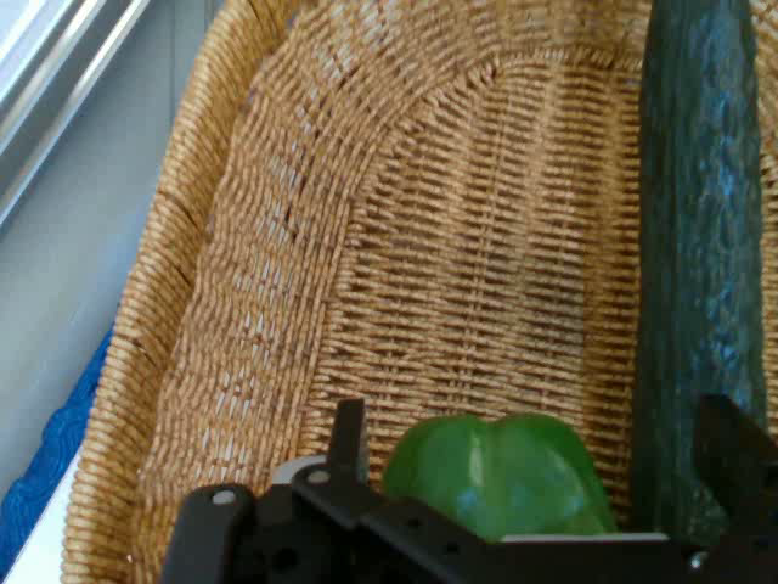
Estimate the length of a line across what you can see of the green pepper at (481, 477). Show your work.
Actual span ~ 5.8 cm
Edges: (382, 479), (597, 475)
Apparent span = sqrt((597 - 382)**2 + (479 - 475)**2) = 215 px
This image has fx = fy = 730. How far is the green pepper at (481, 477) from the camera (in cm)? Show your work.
Depth = focal length * actual span / apparent span = 730 * 5.8 / 215 = 19.7 cm
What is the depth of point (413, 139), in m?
0.29
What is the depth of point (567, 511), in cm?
18.4
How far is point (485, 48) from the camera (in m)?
0.30
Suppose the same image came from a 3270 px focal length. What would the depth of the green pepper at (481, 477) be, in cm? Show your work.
Depth = focal length * actual span / apparent span = 3270 * 5.8 / 215 = 88.2 cm
